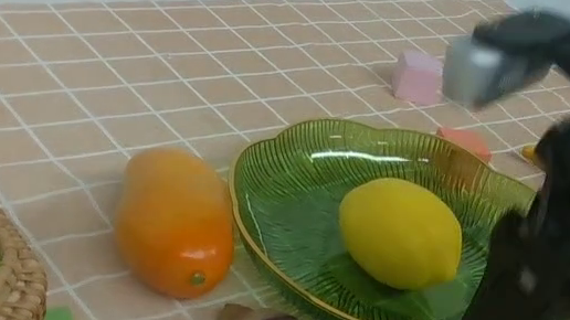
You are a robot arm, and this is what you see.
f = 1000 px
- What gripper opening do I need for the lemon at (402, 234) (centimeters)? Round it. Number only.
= 8
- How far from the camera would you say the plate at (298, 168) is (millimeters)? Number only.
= 732
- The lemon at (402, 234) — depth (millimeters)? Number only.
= 648
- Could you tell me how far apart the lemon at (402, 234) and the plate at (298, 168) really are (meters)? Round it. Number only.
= 0.12
